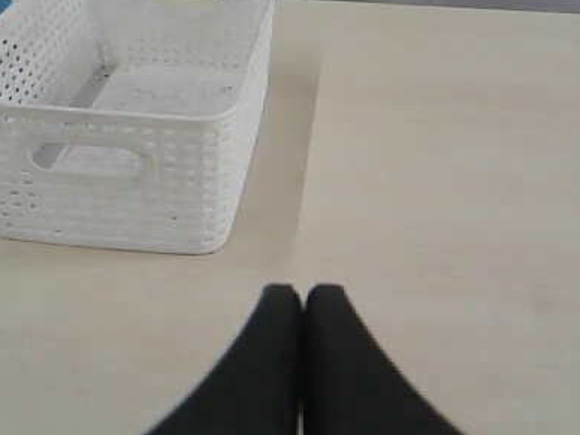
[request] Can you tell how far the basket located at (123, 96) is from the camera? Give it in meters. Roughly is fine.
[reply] 0.51 meters.
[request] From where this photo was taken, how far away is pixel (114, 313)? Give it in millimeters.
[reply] 361 millimeters.
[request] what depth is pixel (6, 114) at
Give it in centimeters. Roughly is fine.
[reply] 34 centimeters.
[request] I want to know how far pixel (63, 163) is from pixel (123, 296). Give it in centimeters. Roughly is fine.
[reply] 12 centimeters.
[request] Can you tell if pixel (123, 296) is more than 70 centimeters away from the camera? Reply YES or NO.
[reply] NO.
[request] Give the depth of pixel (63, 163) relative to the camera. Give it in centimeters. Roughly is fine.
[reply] 45 centimeters.
